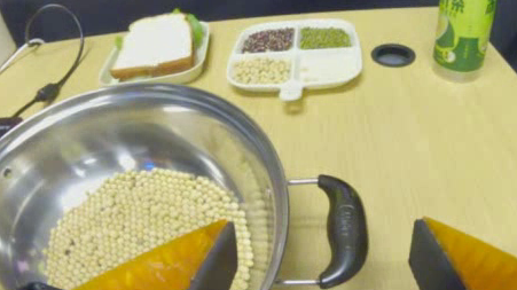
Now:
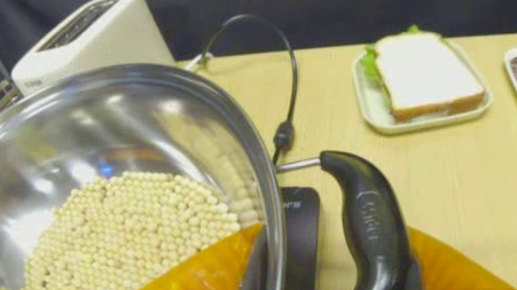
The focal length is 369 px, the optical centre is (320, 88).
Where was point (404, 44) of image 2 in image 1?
[153, 23]
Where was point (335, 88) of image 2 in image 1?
[100, 62]
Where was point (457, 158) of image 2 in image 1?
hidden
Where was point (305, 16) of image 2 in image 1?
[119, 8]
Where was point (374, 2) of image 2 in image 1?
out of view
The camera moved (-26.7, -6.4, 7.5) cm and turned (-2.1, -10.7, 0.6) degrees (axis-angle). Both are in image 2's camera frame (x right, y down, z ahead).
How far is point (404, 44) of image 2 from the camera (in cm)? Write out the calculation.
Match in image 1: (153, 23)
Lens distortion: too large to triangulate
Depth ~ 47.6 cm
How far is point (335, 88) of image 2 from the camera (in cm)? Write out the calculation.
Match in image 1: (100, 62)
Lens distortion: too large to triangulate
Depth ~ 48.5 cm
